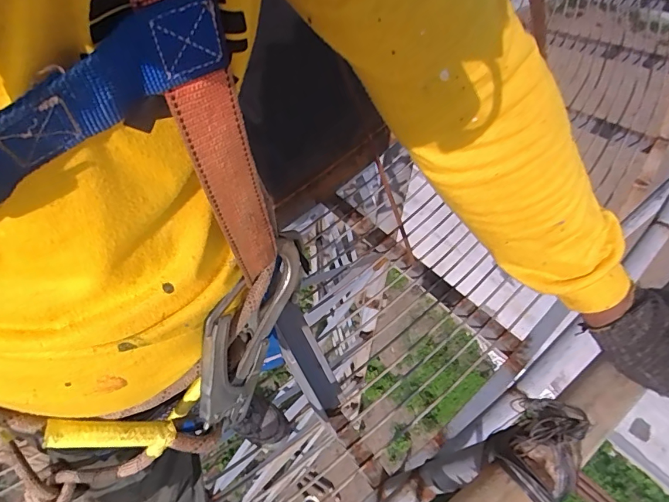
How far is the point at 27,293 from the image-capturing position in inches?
9.64

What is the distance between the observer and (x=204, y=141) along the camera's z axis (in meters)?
0.25

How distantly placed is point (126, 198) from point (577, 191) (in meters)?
0.30

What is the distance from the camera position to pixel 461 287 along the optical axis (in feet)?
4.77

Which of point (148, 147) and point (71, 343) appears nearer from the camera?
point (148, 147)

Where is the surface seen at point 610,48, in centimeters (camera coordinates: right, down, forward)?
(114.9, -84.7, 186.0)

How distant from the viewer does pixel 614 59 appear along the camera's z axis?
1843 mm

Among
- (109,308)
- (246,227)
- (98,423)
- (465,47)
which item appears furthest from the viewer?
(98,423)

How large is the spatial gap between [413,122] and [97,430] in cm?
36.4

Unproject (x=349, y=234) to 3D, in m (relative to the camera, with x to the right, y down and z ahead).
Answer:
(0.053, -0.060, 1.584)

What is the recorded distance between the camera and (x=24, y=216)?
8.27 inches

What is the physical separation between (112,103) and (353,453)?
115.2 centimetres

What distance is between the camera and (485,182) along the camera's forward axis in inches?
12.43

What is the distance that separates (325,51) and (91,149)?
163.3cm

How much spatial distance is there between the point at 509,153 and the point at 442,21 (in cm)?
10.3

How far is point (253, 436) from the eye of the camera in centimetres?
111.6

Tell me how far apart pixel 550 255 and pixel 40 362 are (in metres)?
0.37

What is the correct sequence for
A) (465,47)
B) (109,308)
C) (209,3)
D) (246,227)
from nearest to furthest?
(209,3)
(465,47)
(109,308)
(246,227)

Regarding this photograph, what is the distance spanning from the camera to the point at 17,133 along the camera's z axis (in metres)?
0.17

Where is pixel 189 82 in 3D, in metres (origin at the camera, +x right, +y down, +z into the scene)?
(-0.077, -0.089, 0.223)

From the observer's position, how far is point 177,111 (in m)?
0.23

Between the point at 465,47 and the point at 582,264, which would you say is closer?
the point at 465,47

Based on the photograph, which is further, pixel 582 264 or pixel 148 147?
pixel 582 264
